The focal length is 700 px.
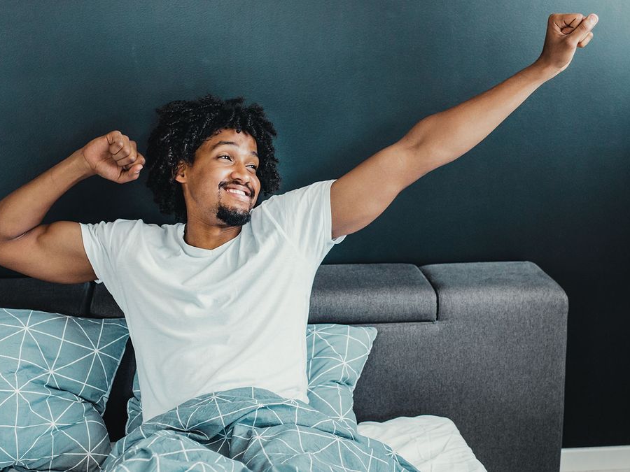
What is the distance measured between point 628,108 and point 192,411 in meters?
1.56

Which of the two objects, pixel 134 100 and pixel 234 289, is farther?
pixel 134 100

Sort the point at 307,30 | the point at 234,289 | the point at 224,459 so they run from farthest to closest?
the point at 307,30
the point at 234,289
the point at 224,459

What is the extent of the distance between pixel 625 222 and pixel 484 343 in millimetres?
674

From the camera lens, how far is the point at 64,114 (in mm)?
2014

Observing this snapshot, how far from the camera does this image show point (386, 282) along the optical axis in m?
1.98

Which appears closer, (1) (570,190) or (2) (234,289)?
(2) (234,289)

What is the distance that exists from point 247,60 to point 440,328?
942mm

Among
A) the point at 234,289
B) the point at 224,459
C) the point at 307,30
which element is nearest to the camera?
the point at 224,459

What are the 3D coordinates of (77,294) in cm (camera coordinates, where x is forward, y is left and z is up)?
(193, 66, -16)

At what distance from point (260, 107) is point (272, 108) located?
0.45 feet

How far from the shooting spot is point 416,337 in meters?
1.94

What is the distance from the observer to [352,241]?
2158 mm

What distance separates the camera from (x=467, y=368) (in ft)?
6.45

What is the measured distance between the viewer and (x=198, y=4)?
1967 mm

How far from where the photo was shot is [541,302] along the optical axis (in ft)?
6.40

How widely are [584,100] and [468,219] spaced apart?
49 centimetres

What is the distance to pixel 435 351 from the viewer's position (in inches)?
76.7

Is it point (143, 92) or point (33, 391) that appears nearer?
point (33, 391)

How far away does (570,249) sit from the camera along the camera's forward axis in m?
2.23

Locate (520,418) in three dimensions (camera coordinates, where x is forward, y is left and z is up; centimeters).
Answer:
(201, -59, -53)

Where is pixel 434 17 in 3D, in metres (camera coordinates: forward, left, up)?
(2.02, -0.35, 0.63)

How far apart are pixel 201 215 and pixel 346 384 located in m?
0.58
